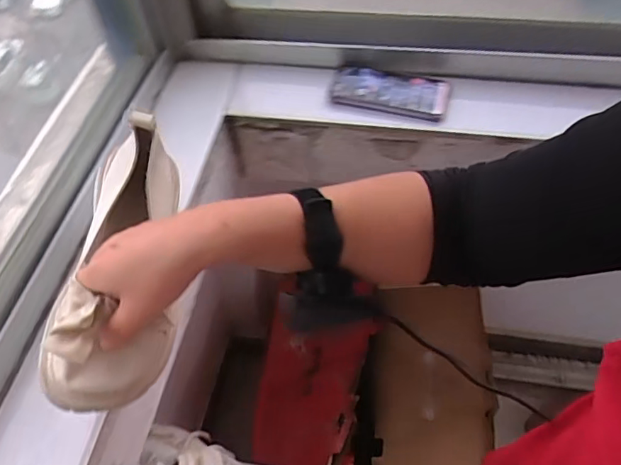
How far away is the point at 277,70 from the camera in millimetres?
778

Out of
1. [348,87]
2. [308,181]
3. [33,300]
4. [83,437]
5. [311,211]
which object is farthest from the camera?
[308,181]

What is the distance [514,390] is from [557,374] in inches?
4.75

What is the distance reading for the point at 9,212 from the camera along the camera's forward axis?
650 mm

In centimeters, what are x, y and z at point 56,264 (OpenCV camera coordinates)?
(-26.7, 3.4, 54.8)

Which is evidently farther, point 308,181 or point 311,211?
point 308,181

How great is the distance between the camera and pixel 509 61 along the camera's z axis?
2.265 ft

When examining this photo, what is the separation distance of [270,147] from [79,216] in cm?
28.8

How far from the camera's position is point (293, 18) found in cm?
73.9

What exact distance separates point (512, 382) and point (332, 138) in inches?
39.79

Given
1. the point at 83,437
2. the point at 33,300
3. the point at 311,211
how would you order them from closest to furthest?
the point at 311,211, the point at 83,437, the point at 33,300

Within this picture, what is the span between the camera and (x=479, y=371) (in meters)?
1.17

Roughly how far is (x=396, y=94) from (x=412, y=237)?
0.36 metres

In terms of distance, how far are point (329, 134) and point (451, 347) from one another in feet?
2.21

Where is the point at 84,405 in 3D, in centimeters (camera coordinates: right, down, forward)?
(-17.5, 13.5, 40.5)

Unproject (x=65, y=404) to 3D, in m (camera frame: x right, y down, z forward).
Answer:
(-0.189, 0.133, 0.402)

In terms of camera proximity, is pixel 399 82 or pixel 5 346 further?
pixel 399 82

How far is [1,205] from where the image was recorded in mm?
658

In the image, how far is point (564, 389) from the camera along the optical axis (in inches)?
54.72

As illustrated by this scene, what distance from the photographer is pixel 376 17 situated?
2.383 feet

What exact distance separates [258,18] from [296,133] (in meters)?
0.18

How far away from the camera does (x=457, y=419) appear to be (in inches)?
41.18

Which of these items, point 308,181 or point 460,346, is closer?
point 308,181
